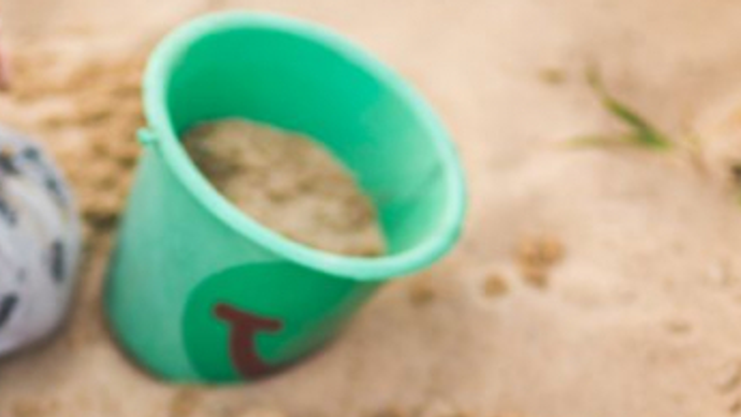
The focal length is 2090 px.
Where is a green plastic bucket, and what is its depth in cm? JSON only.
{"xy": [235, 259], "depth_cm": 96.1}
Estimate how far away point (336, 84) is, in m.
1.04
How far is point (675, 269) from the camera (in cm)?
107.6
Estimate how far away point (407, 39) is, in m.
1.18
